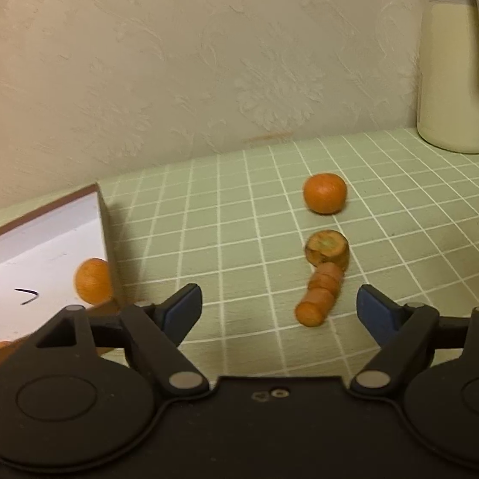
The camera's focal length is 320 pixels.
width of the small orange fruit at pixel (325, 191) in scene	4.2 centimeters
depth reading for the brown cardboard box at pixel (38, 251)	30.3 centimeters
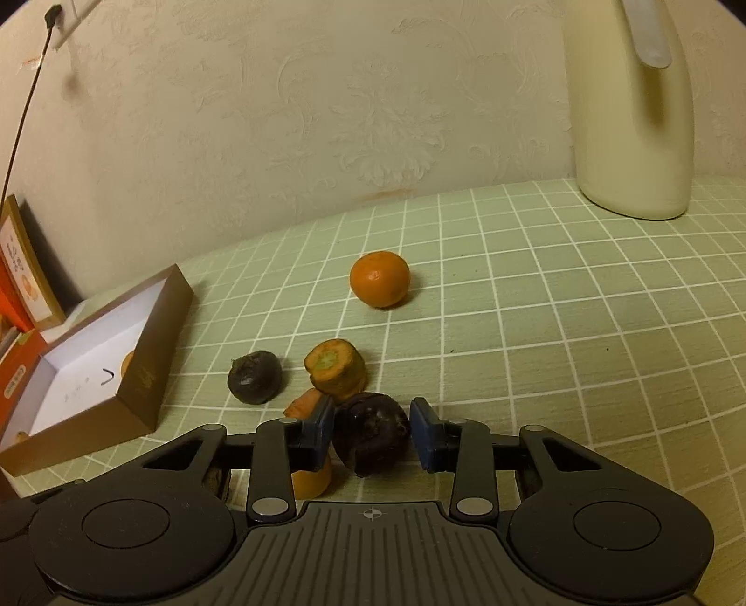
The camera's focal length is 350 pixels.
width of the orange at pixel (379, 276) in scene	4.3 centimeters
depth reading for the orange at pixel (379, 276)	23.6 centimeters
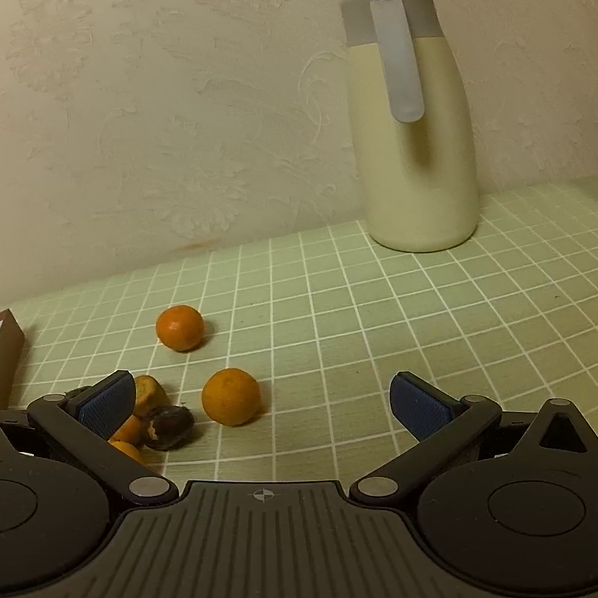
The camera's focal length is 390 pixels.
depth reading for the cream thermos jug at pixel (407, 100)	26.6 centimeters
